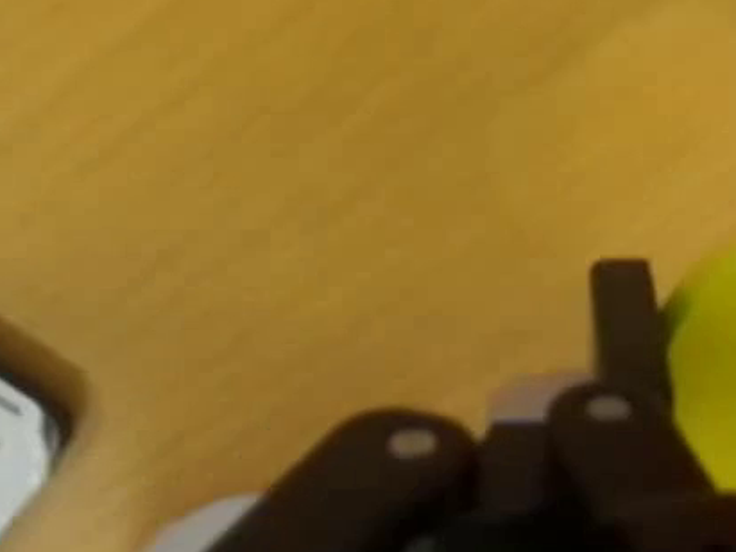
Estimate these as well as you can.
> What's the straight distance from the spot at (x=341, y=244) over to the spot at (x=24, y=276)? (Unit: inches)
2.1
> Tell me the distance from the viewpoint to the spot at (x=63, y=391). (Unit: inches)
9.5
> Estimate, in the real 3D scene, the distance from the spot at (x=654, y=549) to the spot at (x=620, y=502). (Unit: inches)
0.4
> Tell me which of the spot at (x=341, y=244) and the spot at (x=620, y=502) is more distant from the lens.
spot at (x=341, y=244)
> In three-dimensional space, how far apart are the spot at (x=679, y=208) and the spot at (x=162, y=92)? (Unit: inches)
3.5
